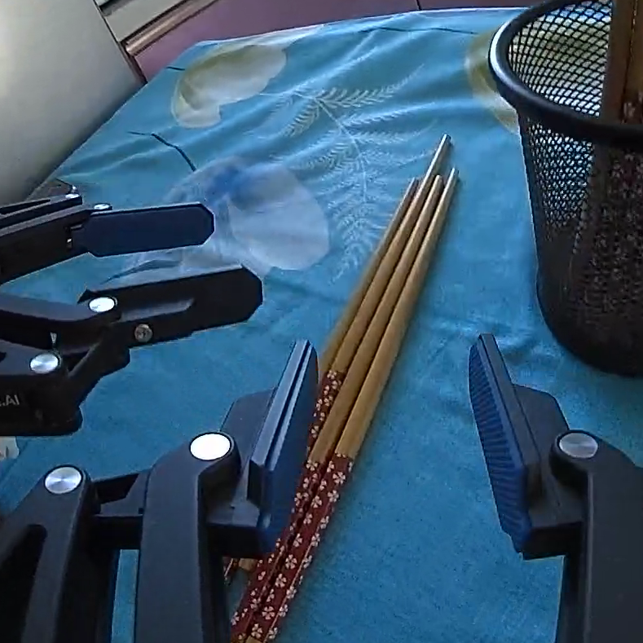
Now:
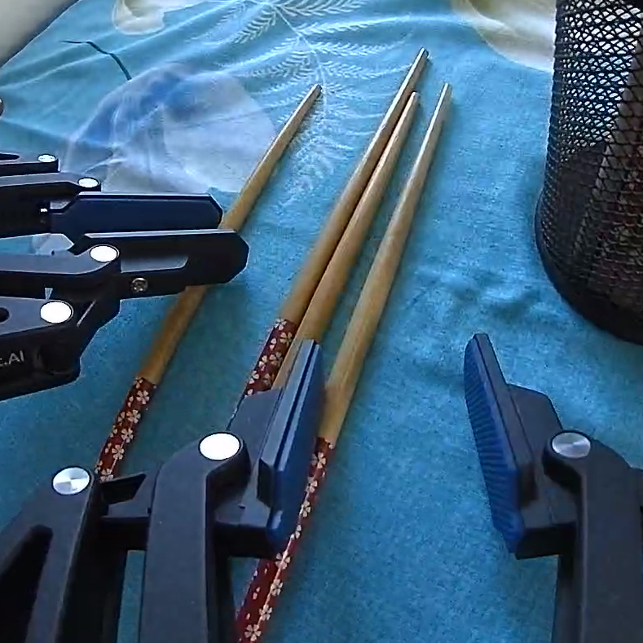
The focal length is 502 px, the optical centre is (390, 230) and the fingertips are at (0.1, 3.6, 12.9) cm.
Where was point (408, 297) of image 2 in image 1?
[432, 347]
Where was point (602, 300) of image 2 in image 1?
[587, 338]
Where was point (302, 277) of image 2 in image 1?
[335, 332]
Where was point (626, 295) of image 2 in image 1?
[604, 333]
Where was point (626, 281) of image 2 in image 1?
[603, 322]
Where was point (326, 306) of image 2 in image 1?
[351, 353]
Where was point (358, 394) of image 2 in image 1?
[378, 419]
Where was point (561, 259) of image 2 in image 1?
[553, 307]
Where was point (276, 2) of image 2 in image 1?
[319, 96]
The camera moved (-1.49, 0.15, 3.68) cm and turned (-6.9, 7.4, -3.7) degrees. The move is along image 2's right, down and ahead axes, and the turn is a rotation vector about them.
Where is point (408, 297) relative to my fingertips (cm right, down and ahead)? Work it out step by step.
Match in image 1: (432, 347)
Lens distortion: small
Without the rotation = (432, 347) rotated by (6.9, -7.4, 3.7) degrees = (361, 285)
Shift in x = 361 - 408 = -47 px
Pixels from centre = 361 - 390 = -29 px
Depth = (focal length × move right - pixels from centre × move ahead) / shift = (502 × (-1.49) - (-29) × 3.68) / (-47) = (-747.98 - (-106.72)) / (-47) = -641.26 / (-47) = 13.6 cm
Right of the camera = (x - centre x) × depth / focal length = (408 - 390) × 13.6 / 502 = 0.5 cm
Down from the camera = (y - centre y) × depth / focal length = (297 - 230) × 13.6 / 502 = 1.8 cm
From the fingertips = (right, down, depth) - fingertips = (0.5, 1.8, 13.6) - (0.1, 3.6, 12.9) = (0.4, -1.8, 0.7) cm
Would the fingertips close on that exact spot? maybe
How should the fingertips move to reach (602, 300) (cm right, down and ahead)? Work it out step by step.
Match in image 1: (587, 338)
Lens distortion: large, but it mostly cancels out here
Without the rotation = (587, 338) rotated by (6.9, -7.4, 3.7) degrees = (507, 283)
Shift in x = 507 - 602 = -95 px
Pixels from centre = 507 - 390 = 117 px
Depth = (focal length × move right - pixels from centre × move ahead) / shift = (502 × (-1.49) - 117 × 3.68) / (-95) = (-747.98 - 430.56) / (-95) = -1178.54 / (-95) = 12.4 cm
Right of the camera ≈ 5.6 cm
Down from the camera ≈ 1.8 cm
From the fingertips = (right, down, depth) - fingertips = (5.6, 1.8, 12.4) - (0.1, 3.6, 12.9) = (5.5, -1.8, -0.5) cm
Would the fingertips close on that exact spot? no
